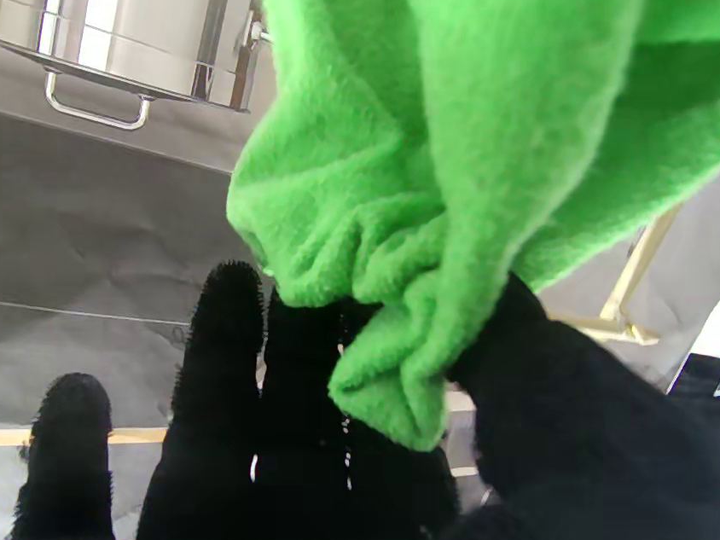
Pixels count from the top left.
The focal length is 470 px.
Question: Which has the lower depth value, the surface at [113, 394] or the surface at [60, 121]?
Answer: the surface at [60, 121]

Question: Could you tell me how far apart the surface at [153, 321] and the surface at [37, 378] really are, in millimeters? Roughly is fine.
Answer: 127 mm

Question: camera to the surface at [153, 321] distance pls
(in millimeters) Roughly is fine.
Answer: 476 mm

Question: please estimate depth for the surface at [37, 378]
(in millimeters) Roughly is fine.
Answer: 428 mm

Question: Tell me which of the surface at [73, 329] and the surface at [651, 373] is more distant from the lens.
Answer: the surface at [651, 373]

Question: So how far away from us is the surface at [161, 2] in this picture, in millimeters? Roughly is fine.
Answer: 407 mm

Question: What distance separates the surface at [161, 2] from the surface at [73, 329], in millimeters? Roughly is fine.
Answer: 326 mm

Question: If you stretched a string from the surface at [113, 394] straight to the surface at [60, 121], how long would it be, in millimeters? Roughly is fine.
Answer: 285 mm

